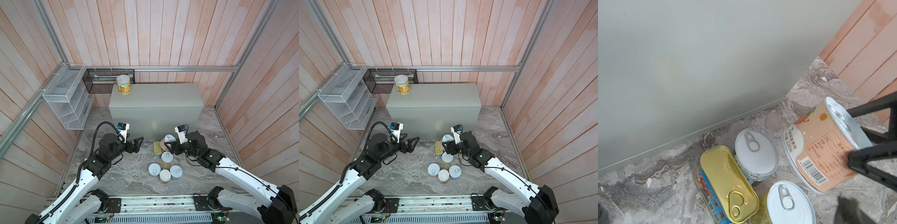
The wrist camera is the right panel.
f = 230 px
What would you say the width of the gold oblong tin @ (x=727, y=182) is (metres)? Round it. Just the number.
0.07
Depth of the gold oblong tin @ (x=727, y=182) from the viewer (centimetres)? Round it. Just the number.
33
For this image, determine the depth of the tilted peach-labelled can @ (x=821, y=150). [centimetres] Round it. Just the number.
22
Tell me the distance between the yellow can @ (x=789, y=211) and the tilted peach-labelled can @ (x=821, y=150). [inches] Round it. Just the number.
6
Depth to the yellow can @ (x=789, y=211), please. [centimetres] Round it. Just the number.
32
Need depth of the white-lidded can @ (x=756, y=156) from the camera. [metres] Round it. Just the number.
0.36
